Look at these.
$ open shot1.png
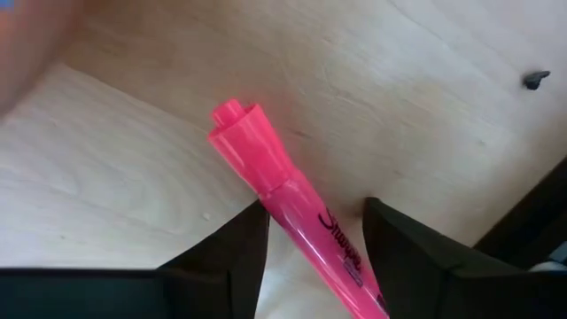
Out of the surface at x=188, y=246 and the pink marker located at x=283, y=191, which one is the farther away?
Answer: surface at x=188, y=246
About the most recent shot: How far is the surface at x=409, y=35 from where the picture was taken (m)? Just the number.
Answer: 0.084
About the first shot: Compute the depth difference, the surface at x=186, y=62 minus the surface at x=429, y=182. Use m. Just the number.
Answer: -0.021
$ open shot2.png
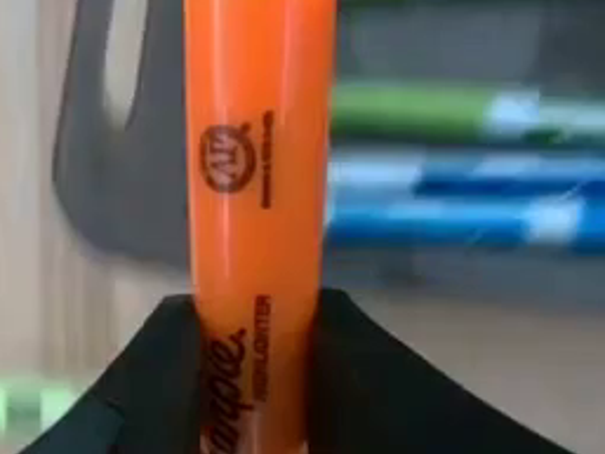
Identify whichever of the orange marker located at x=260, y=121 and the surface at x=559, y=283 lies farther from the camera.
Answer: surface at x=559, y=283
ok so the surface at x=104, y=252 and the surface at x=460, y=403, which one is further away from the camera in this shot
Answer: surface at x=104, y=252
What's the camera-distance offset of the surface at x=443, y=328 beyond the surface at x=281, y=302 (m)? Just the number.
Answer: 0.118
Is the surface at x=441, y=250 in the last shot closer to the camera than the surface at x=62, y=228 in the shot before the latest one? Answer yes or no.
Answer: no
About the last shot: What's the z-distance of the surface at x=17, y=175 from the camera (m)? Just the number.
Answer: 0.240
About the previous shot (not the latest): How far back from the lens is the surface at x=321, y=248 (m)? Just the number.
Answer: 0.098
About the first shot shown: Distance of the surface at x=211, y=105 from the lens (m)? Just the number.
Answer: 0.092
